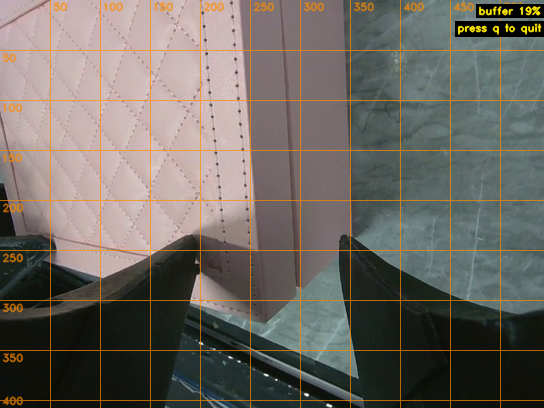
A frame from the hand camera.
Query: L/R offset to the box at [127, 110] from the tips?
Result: Looks like 2.6 inches to the left.
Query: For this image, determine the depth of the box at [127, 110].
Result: The box at [127, 110] sits about 6.1 inches away.
